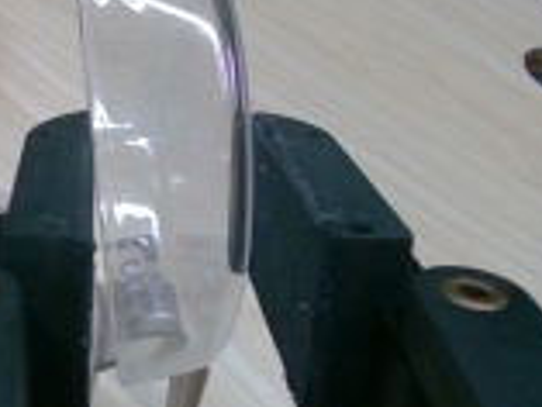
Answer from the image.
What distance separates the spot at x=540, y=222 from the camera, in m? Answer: roughly 0.369 meters
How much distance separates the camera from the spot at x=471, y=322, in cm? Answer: roughly 7.2 centimeters
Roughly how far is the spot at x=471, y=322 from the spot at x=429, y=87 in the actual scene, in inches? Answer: roughly 14.1 inches
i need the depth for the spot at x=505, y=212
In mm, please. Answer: roughly 368 millimeters
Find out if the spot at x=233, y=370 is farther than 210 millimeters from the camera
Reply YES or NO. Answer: YES
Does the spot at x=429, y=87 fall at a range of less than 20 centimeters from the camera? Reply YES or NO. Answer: NO
